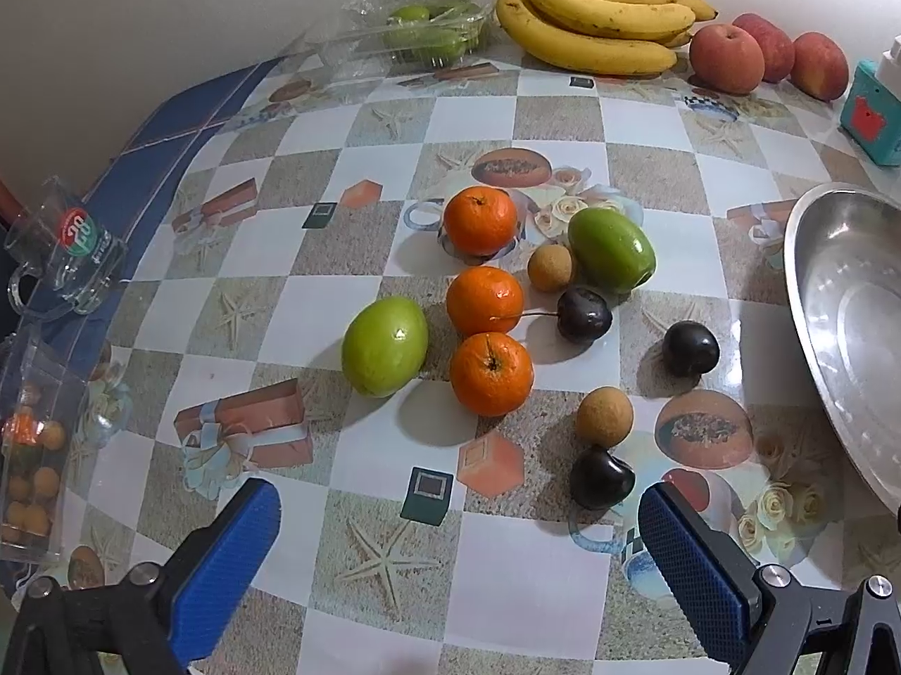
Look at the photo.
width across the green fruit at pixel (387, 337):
4 cm.
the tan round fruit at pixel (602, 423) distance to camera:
17 cm.
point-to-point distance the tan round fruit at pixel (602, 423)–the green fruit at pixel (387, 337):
10 cm.
